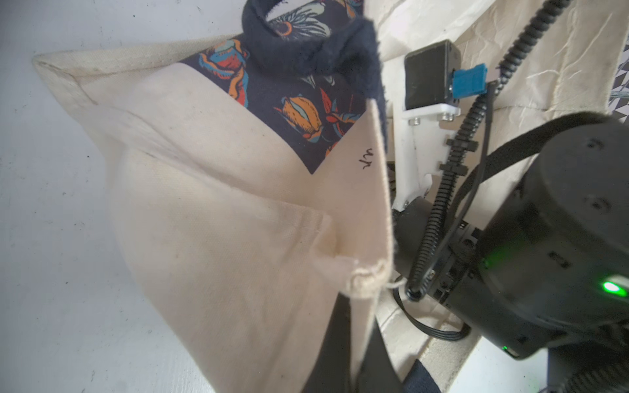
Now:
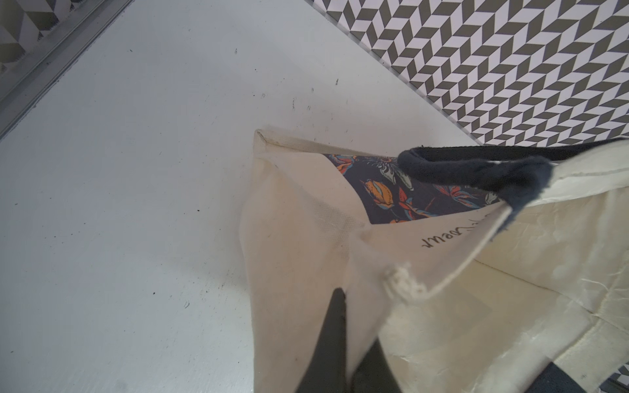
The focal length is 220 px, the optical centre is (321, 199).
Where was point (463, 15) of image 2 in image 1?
out of view
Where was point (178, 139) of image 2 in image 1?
out of view
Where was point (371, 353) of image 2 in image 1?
on the gripper
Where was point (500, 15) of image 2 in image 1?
out of view
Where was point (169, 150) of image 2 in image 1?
out of view
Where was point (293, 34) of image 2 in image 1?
out of view
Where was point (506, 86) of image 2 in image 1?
out of view
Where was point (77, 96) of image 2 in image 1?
out of view
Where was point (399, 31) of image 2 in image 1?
out of view
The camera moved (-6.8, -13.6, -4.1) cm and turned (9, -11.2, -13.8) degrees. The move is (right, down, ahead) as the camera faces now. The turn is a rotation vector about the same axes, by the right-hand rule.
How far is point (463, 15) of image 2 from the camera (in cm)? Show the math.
In image 1: out of view, so can't triangulate
Depth by eye ≈ 34.7 cm
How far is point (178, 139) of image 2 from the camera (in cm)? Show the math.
In image 1: out of view, so can't triangulate
Depth by eye ≈ 28.5 cm
